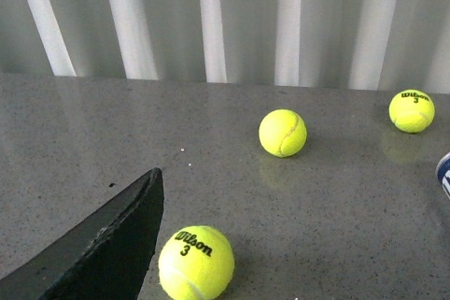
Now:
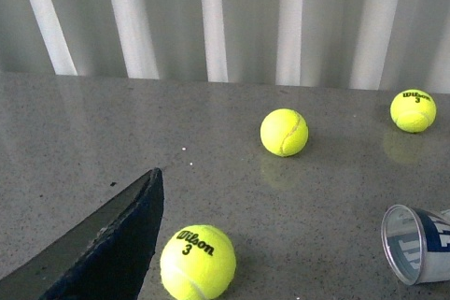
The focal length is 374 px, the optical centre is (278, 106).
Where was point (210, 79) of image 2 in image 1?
[209, 80]
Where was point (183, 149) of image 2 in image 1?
[182, 149]
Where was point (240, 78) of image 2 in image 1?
[239, 78]
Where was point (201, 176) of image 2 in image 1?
[199, 176]
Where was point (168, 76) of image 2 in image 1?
[167, 76]
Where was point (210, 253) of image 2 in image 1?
[208, 254]
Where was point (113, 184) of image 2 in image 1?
[112, 185]
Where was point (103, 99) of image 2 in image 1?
[101, 100]
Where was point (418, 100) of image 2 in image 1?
[417, 100]
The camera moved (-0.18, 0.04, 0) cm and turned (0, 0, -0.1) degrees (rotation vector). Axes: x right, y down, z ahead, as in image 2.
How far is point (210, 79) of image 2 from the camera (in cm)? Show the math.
Match in image 1: (209, 80)
Lens distortion: small
With the camera's turn undone = (209, 80) rotated by (0, 0, 0.1) degrees = (209, 80)
Parallax in x = 209 − 210 = -1 px, too small to triangulate
Depth by eye ≈ 72.7 cm
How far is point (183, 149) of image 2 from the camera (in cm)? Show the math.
Match in image 1: (182, 149)
Lens distortion: small
With the camera's turn undone = (182, 149) rotated by (0, 0, 0.1) degrees = (182, 149)
Parallax in x = 182 − 183 = -1 px, too small to triangulate
Depth by eye ≈ 53.9 cm
